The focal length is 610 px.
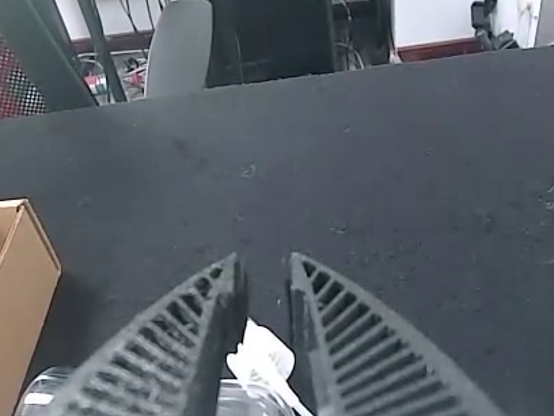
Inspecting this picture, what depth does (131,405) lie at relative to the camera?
0.090 meters

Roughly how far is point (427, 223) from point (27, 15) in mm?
321

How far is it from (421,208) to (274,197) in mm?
80

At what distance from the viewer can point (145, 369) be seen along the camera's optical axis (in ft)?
0.320

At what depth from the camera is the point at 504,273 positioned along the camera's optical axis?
28.3 cm

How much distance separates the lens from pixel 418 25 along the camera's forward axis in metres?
1.448

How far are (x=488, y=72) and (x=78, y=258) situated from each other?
275mm

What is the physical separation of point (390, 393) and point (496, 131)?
294 millimetres

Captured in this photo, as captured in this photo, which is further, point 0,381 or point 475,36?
point 475,36

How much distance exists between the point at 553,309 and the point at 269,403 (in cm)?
13.2

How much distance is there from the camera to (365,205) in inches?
12.87

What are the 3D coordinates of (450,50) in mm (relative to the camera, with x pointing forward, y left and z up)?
(1453, -417, 378)

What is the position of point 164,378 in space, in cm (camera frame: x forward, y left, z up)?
(9.5, 1.7, -2.6)

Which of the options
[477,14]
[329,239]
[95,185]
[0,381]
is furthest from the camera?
[477,14]

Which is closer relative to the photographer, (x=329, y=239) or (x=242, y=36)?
(x=329, y=239)

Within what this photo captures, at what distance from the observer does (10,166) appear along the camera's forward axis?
412mm

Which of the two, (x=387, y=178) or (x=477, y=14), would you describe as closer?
(x=387, y=178)

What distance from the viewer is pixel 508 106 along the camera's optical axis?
0.367 metres

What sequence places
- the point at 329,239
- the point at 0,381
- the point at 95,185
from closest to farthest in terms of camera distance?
the point at 0,381
the point at 329,239
the point at 95,185

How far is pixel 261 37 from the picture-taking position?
146.2 centimetres

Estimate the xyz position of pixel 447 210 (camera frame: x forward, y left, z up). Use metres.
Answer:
(0.316, -0.088, -0.001)

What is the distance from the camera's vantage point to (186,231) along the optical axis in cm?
33.3

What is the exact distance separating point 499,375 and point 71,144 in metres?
0.303
